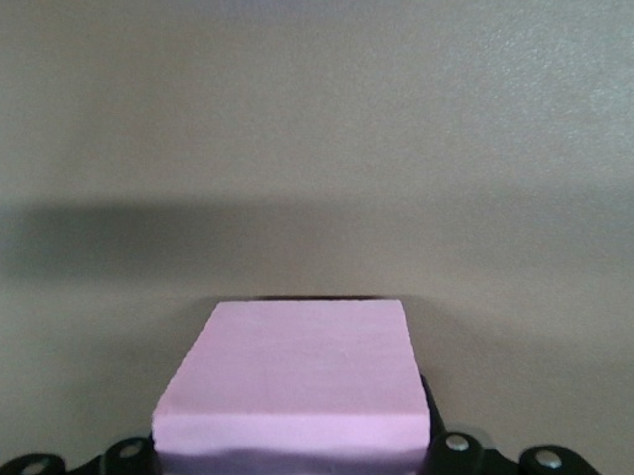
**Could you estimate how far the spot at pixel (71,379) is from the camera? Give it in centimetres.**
19.5 centimetres.

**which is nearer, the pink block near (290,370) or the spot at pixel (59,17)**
The pink block near (290,370).

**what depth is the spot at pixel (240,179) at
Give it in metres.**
0.171 metres.

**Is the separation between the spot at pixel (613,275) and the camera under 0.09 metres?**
Nope.

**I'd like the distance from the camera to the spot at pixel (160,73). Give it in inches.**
6.6 inches.

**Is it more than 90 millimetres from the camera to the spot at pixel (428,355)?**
Yep.

